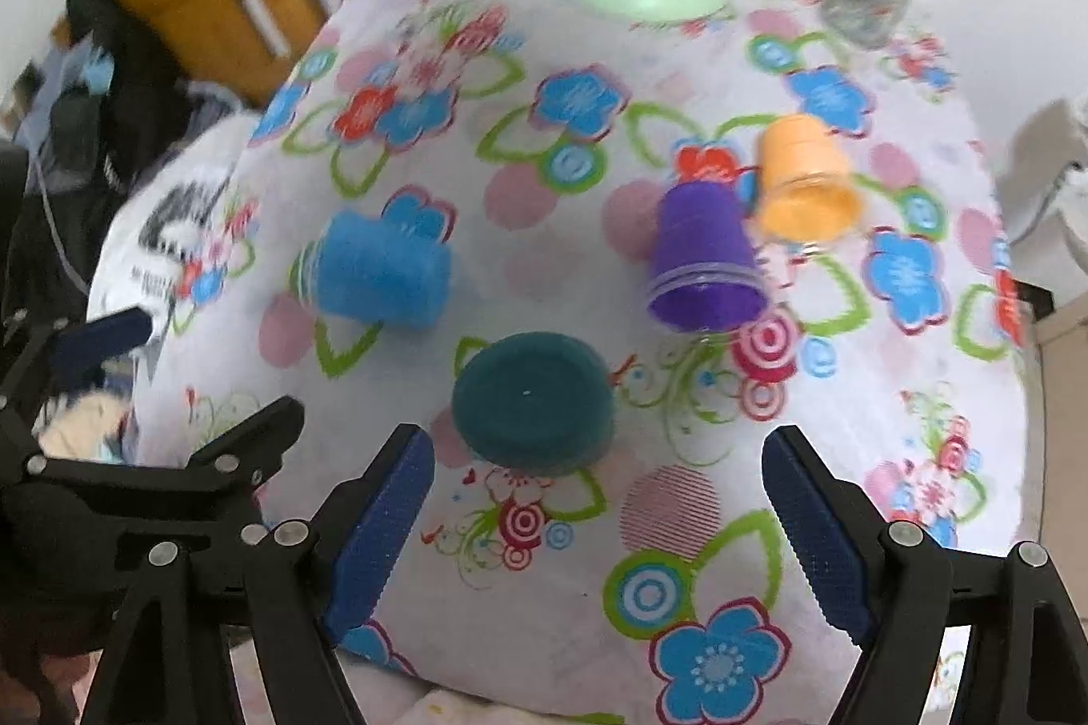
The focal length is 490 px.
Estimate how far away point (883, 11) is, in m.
0.35
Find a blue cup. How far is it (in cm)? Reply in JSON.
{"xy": [367, 271], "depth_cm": 26.0}
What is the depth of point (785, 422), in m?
0.28
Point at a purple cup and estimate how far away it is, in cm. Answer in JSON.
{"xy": [705, 278], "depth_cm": 23.9}
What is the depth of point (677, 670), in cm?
22.8
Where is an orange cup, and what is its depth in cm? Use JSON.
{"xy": [811, 202], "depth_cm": 32.1}
